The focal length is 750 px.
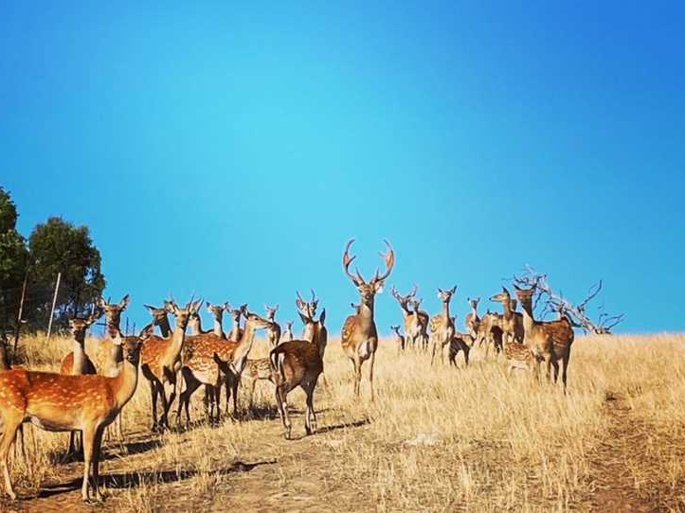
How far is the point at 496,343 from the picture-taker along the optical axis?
2241 centimetres

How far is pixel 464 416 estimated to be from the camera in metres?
12.2

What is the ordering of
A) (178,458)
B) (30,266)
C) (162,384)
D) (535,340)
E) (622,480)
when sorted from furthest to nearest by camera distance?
(30,266)
(535,340)
(162,384)
(178,458)
(622,480)

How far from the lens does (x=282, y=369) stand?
39.0 feet

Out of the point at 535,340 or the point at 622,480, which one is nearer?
the point at 622,480

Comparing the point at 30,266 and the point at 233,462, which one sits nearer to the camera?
the point at 233,462

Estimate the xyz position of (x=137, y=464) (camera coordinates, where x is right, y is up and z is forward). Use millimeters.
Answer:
(-2834, -2880, 10428)

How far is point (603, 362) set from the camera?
66.9ft

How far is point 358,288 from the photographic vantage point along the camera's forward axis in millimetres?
15259

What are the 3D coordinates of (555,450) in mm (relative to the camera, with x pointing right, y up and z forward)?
(2839, -2581, 10048)

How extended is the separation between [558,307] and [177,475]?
3134 cm

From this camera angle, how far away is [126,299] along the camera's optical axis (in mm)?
12340

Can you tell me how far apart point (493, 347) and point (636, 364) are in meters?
5.94

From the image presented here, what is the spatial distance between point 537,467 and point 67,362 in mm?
7022

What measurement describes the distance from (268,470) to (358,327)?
606cm

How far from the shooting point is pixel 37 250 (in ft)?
123

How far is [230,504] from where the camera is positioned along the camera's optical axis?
839 centimetres

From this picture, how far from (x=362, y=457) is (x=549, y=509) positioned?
3.03m

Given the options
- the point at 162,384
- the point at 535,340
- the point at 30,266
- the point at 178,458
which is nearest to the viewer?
the point at 178,458

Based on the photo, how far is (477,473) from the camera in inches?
364

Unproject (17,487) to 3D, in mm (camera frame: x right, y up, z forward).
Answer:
(-3907, -2785, 9050)

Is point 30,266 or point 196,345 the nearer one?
point 196,345

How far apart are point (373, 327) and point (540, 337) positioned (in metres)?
3.37
